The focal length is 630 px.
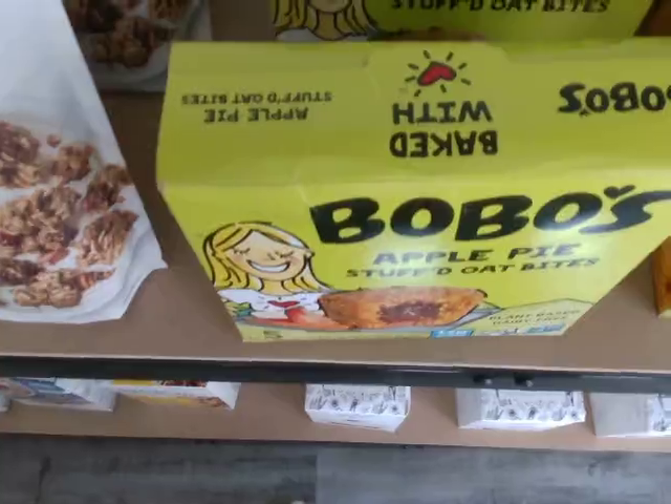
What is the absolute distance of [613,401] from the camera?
843 mm

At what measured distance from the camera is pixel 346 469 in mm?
973

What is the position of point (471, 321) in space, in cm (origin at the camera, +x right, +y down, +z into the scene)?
(5.5, 2.5, 27.6)

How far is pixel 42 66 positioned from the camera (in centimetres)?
19.1

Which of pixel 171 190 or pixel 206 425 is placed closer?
pixel 171 190

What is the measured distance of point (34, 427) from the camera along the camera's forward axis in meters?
0.931

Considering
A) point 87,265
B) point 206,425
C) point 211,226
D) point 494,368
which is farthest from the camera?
point 206,425

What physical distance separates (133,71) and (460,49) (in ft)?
0.724

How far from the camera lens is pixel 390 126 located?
0.171 meters

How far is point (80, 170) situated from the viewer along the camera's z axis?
0.753ft

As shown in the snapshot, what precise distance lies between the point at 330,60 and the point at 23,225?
5.30 inches

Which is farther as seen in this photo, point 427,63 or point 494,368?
point 494,368

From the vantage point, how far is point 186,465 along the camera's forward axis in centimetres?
98.0

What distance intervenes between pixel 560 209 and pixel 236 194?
9.2 cm

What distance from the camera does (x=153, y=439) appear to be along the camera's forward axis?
993 mm

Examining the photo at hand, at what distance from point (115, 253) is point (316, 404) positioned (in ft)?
1.689

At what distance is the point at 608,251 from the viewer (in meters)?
0.211

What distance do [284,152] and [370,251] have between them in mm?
49

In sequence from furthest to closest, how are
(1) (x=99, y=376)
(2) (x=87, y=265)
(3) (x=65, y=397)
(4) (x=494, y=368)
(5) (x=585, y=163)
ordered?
(3) (x=65, y=397) → (1) (x=99, y=376) → (4) (x=494, y=368) → (2) (x=87, y=265) → (5) (x=585, y=163)

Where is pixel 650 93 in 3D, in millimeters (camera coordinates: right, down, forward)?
(83, -46, 172)

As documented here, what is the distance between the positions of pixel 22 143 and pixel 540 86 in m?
0.163

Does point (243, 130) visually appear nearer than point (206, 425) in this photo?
Yes

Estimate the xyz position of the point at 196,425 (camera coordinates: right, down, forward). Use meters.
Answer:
(-0.216, 0.237, 0.928)
